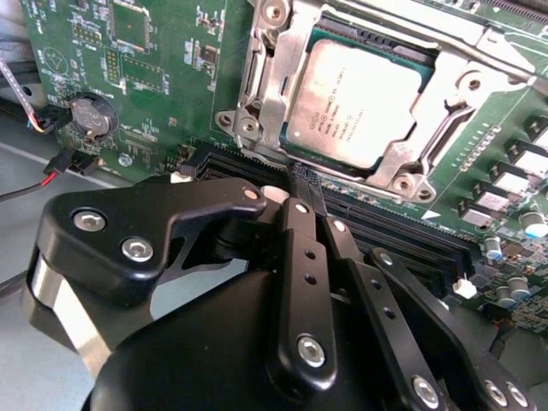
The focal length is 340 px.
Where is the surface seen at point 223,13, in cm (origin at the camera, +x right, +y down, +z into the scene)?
(-1.8, -6.9, 12.2)

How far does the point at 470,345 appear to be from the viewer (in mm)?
89

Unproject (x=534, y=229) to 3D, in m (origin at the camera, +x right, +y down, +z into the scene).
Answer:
(0.106, 0.010, 0.136)

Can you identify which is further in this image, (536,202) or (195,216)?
(536,202)

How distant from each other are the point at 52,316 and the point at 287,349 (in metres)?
0.06

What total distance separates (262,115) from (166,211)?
0.07m

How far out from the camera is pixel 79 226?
0.07 m

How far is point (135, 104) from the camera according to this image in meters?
0.16

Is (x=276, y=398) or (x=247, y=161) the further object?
(x=247, y=161)

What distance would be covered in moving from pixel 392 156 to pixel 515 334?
140 millimetres

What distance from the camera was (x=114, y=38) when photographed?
14.0 cm

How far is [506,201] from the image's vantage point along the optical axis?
13.3cm

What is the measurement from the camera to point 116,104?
16.3 centimetres

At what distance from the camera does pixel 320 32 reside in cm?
11.2

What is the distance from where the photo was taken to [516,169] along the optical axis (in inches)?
5.00

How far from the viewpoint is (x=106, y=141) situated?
0.18 m

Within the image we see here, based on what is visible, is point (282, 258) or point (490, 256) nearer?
point (282, 258)

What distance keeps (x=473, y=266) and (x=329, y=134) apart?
0.290ft

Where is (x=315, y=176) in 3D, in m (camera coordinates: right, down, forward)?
(0.019, -0.012, 0.155)

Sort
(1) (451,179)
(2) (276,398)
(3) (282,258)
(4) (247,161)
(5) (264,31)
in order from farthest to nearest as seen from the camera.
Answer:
(4) (247,161) > (1) (451,179) > (5) (264,31) > (3) (282,258) > (2) (276,398)

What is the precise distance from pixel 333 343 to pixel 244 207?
53 mm

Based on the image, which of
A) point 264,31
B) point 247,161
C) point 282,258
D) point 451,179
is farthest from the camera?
point 247,161

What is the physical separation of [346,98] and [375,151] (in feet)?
0.08
